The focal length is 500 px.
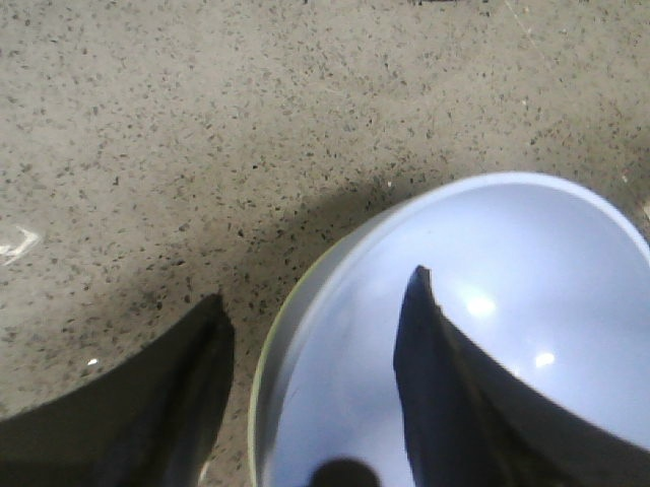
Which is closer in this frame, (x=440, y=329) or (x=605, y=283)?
(x=440, y=329)

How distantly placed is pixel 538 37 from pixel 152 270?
0.212 meters

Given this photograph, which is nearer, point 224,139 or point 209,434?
point 209,434

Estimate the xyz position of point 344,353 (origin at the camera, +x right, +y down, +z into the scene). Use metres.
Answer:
(0.007, 0.048, 0.183)

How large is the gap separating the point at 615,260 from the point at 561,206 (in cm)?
2.4

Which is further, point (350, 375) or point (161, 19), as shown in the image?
point (161, 19)

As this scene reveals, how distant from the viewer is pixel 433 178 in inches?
8.76

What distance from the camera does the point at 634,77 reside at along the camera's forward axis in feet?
0.836

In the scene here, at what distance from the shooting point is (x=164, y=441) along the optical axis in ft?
0.257

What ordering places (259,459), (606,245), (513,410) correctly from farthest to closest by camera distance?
(606,245) > (259,459) > (513,410)

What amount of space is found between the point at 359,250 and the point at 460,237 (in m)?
0.044

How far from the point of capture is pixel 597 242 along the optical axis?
15.5 cm

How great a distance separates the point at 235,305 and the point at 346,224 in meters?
0.056

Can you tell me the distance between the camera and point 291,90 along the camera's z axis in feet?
0.723

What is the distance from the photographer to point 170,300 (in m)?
0.192

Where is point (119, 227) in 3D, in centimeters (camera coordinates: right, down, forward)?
(-8.0, 0.2, 19.4)

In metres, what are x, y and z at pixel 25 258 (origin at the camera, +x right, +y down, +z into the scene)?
(-0.110, 0.013, 0.186)

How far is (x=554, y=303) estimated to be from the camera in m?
0.175

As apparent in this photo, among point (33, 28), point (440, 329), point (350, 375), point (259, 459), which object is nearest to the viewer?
point (440, 329)

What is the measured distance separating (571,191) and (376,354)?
0.293 feet

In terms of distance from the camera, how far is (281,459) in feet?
0.552

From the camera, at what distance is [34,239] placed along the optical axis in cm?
18.8

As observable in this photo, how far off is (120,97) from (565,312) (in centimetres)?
18.9
